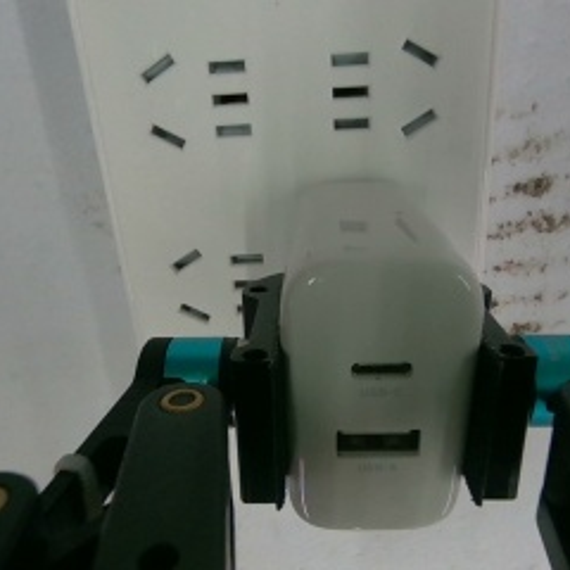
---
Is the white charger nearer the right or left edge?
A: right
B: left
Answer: A
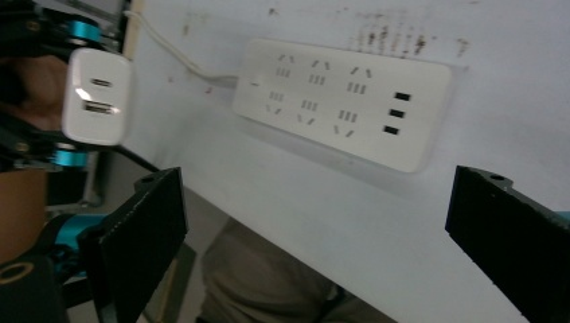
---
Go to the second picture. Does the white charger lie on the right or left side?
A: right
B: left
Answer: B
